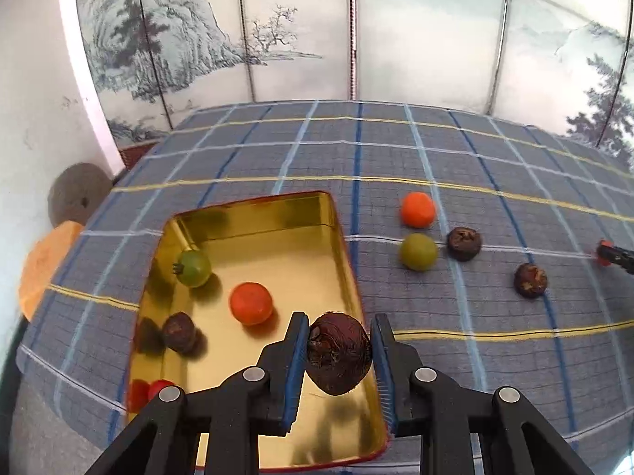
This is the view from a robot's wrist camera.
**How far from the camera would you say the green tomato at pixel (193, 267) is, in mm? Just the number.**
239

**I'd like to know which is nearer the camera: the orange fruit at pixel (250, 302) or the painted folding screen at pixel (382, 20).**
orange fruit

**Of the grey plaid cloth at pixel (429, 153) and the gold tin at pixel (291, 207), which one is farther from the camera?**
grey plaid cloth

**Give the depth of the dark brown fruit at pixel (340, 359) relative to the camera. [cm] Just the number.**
10.7

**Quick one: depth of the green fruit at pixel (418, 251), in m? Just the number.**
0.250

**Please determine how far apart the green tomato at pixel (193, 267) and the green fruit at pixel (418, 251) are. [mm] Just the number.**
209

